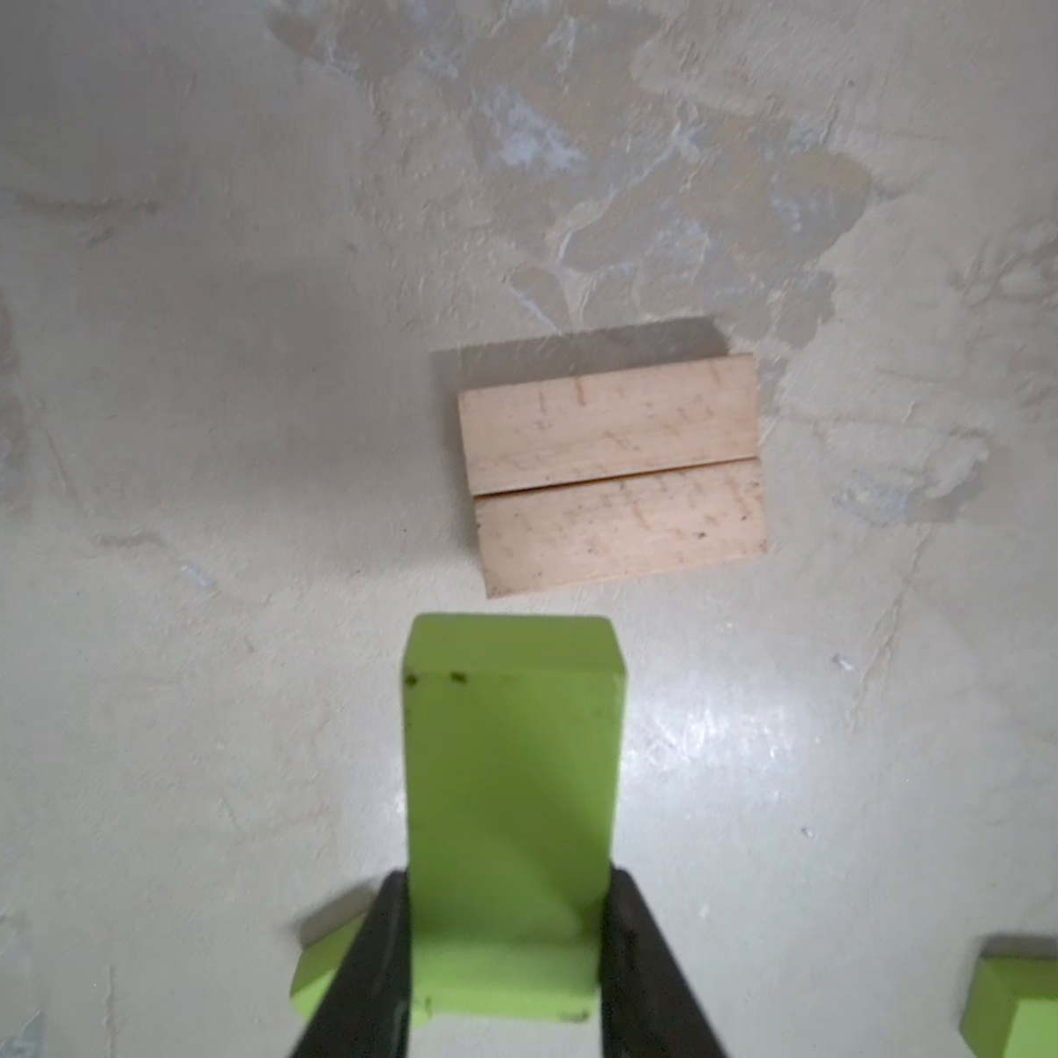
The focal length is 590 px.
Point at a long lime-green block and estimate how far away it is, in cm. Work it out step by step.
Location: (509, 685)
Endpoints: (408, 815), (612, 819)
Size in the image = √((612 − 408)² + (819 − 815)²) = 204 px
Actual size ≈ 2.9 cm
Distance = focal length × actual size ÷ size in the image = 590 × 2.9 ÷ 204 = 8.4 cm
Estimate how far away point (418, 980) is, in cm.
9.2
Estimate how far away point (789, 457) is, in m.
0.17
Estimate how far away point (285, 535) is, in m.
0.16
